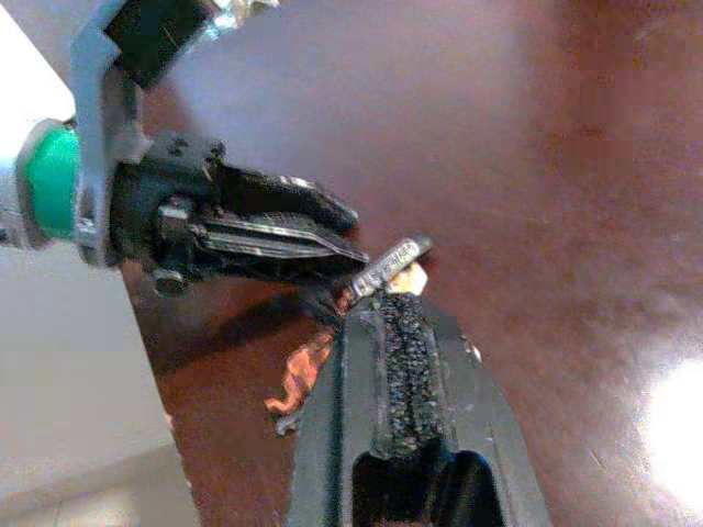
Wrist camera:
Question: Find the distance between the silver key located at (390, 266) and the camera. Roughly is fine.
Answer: 20cm

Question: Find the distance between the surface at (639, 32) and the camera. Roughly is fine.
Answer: 28cm

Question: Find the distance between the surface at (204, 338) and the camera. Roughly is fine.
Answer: 22cm

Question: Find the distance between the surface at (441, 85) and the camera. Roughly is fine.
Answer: 31cm

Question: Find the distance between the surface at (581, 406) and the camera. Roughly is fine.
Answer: 15cm

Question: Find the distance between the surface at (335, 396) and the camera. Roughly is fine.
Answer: 7cm

